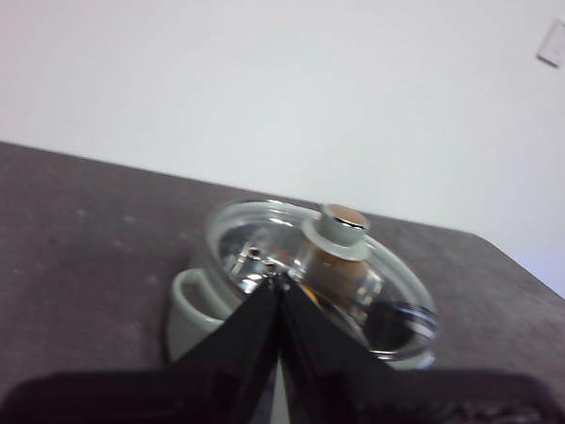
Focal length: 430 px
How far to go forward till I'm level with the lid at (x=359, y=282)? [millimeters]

~284 millimeters

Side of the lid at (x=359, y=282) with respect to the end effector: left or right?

Right

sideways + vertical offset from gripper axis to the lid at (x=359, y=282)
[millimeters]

Right 86 millimeters, then down 171 millimeters

